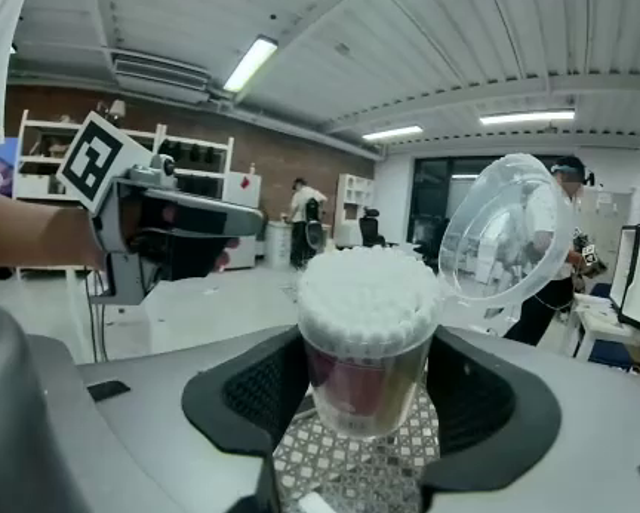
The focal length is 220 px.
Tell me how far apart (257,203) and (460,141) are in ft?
13.589

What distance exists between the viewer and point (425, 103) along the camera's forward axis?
2.344 metres

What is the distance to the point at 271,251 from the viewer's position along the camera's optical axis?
407.3cm

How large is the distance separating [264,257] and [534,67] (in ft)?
16.105

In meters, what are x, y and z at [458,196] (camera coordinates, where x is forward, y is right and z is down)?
(4.096, 2.974, -1.248)

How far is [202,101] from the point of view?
2.813m

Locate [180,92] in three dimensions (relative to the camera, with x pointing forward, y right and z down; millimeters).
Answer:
(2496, -2102, -2170)

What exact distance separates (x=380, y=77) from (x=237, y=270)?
344.9cm

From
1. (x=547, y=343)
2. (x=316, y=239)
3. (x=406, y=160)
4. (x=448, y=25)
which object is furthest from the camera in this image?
(x=406, y=160)

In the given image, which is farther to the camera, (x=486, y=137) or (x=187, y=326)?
(x=486, y=137)

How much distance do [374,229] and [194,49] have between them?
11.449ft

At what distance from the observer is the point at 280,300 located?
2.693m

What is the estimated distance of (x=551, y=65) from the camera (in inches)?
36.86

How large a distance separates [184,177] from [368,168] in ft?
13.500

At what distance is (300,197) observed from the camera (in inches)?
148.44

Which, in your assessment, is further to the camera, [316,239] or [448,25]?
[316,239]

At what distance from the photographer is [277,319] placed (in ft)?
7.425

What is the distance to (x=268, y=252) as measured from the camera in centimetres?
414.4

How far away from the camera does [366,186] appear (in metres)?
5.135

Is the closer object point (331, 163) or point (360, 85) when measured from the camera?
point (360, 85)

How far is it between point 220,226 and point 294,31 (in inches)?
93.52

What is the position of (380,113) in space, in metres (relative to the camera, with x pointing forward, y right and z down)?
(2.987, 0.886, -2.259)

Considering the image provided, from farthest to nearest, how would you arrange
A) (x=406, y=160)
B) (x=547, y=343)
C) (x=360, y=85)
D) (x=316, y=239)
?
(x=406, y=160), (x=316, y=239), (x=360, y=85), (x=547, y=343)
